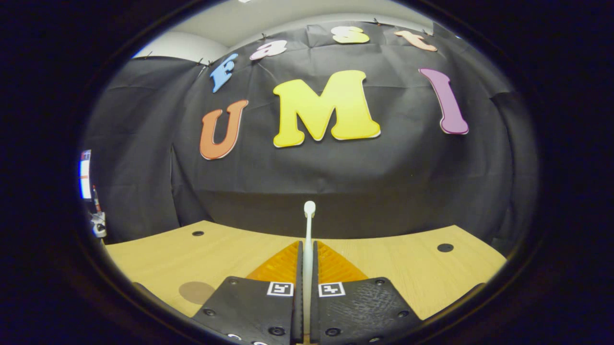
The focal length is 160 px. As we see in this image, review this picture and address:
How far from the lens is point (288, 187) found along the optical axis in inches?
18.62

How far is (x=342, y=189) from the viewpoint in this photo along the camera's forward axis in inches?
16.66

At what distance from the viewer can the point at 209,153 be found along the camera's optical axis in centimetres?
59.6

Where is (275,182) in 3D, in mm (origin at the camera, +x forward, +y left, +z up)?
(486, 105, -21)

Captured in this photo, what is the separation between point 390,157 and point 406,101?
22.1cm

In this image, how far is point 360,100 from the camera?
40.9 centimetres

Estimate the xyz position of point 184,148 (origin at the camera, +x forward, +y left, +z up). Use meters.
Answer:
(0.623, 0.674, 0.172)

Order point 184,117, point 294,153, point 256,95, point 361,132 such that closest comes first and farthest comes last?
point 361,132 → point 294,153 → point 256,95 → point 184,117

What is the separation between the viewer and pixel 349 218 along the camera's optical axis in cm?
42.8

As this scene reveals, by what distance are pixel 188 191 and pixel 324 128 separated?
0.759 metres

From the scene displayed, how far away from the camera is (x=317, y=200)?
44.7cm

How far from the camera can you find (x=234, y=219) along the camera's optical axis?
54.7cm

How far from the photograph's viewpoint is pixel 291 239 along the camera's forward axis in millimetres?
465

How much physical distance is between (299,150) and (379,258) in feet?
1.372

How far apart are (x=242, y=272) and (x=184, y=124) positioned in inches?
35.23

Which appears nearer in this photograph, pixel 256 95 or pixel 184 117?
pixel 256 95

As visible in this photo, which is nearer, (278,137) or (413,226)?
(413,226)
